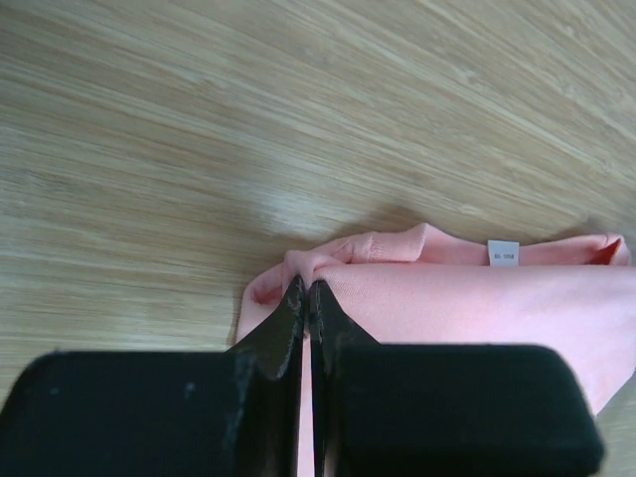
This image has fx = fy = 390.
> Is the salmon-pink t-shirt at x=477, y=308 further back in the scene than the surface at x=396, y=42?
Yes
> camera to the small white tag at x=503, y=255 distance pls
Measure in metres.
0.201
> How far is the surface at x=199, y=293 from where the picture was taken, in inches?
5.6
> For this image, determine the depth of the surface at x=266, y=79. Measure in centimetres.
12.7
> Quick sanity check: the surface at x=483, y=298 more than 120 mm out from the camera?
Yes
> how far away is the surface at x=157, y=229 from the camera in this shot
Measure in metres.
0.129
